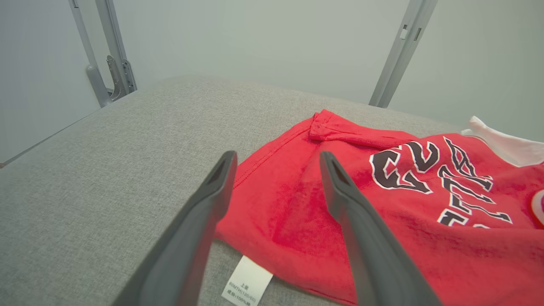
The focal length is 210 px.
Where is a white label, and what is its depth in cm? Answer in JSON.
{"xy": [248, 281], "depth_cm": 15.0}
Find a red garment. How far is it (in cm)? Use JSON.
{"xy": [480, 264], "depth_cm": 15.7}
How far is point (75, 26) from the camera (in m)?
0.67
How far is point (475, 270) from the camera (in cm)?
15.5
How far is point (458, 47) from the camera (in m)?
0.59
